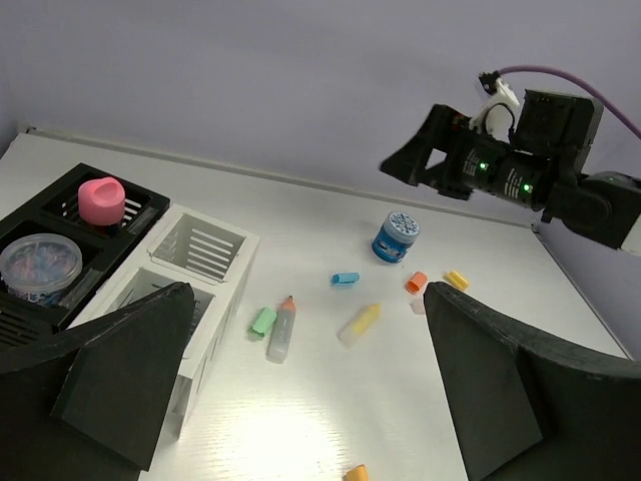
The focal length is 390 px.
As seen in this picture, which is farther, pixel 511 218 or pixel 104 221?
pixel 511 218

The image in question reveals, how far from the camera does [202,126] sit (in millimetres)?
714

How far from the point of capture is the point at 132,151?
27.83 inches

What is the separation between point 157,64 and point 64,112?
186 mm

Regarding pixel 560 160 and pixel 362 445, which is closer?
pixel 560 160

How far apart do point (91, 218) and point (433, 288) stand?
36.9cm

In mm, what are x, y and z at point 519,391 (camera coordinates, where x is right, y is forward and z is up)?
(40, 79, -30)

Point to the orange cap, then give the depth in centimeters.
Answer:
(418, 282), 67.5 centimeters

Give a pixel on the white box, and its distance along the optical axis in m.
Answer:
[241,244], 0.433 m

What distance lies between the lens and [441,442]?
492 mm

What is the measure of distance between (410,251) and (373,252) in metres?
0.09

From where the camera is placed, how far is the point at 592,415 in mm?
58

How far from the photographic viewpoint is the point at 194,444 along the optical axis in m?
0.40

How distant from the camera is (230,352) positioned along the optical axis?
1.574 ft

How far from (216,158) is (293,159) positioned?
152 mm

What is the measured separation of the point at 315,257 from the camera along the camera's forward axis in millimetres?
651

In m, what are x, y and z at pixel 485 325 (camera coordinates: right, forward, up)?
(0.041, 0.098, -0.020)

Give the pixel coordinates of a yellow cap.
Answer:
(456,280)

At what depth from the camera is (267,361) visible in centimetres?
48.9

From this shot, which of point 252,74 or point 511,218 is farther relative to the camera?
point 511,218
